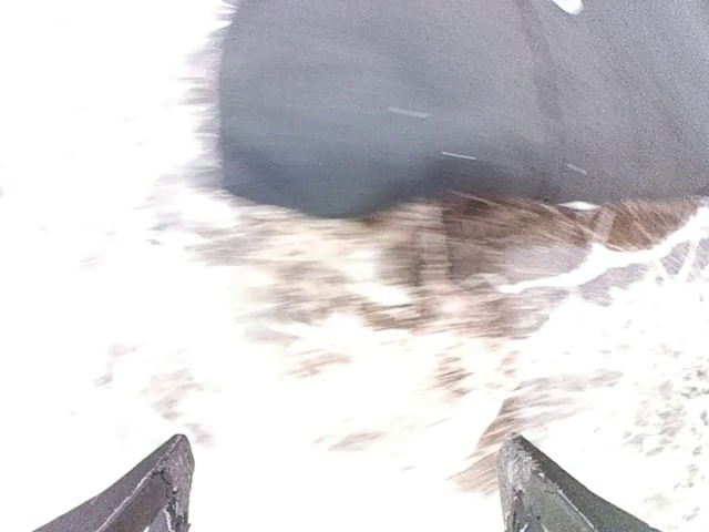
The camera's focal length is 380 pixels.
<question>What's the distance from my viewpoint to the black shirt at <443, 100>?
a. 156 mm b. 105 mm</question>
<answer>b</answer>
<question>So how far away from us is the surface at <302, 471> in this picture?
a. 711 mm b. 276 mm c. 172 mm d. 443 mm</question>
<answer>c</answer>
<question>Compare the depth of the surface at <256, 154> and the surface at <561, 347>. Which is farther?
a. the surface at <561, 347> b. the surface at <256, 154></question>
<answer>a</answer>
<question>Please report the distance between the lens and the surface at <412, 256>.
a. 357 mm b. 175 mm c. 42 mm d. 86 mm</question>
<answer>b</answer>
<question>From the camera, how far is the surface at <534, 257>?
a. 350 mm b. 77 mm c. 164 mm</question>
<answer>c</answer>
<question>Estimate how far from the lens the surface at <54, 75> is.
a. 245 mm b. 52 mm c. 146 mm d. 87 mm</question>
<answer>a</answer>
<question>camera to the surface at <98, 38> distance pls
a. 239 mm b. 395 mm</question>
<answer>a</answer>
